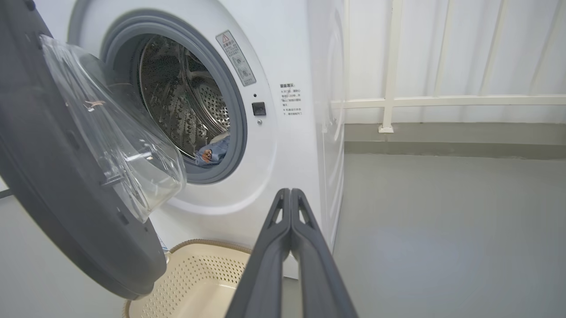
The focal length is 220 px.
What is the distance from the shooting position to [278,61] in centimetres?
29.0

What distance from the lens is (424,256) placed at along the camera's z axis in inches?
21.20

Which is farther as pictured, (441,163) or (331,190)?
(441,163)

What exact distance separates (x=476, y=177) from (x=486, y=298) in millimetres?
516

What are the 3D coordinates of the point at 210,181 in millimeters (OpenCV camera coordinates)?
(-158, 51, 474)

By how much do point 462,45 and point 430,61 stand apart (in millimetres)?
125

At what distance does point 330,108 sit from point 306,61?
15.6 centimetres

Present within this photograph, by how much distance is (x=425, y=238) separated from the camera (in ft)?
1.920

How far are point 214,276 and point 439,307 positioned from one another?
522 mm

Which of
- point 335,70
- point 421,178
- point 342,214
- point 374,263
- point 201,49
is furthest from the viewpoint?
point 421,178

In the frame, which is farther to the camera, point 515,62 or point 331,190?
point 515,62

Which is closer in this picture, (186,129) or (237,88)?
(237,88)

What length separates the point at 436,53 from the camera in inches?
34.77

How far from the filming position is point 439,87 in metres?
0.933

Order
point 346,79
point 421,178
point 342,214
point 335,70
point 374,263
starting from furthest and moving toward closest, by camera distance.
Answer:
point 346,79 → point 421,178 → point 342,214 → point 374,263 → point 335,70

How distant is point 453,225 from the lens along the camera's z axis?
2.004 ft

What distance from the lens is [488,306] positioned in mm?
411

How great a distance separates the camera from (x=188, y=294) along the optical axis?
55.1 centimetres

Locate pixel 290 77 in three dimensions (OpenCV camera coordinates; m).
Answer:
(0.011, -0.111, 0.295)

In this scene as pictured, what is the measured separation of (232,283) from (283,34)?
1.871 ft

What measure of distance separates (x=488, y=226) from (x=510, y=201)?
0.169 m

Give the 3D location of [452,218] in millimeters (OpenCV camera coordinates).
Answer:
(509, 179, 632)

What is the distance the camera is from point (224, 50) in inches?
12.72
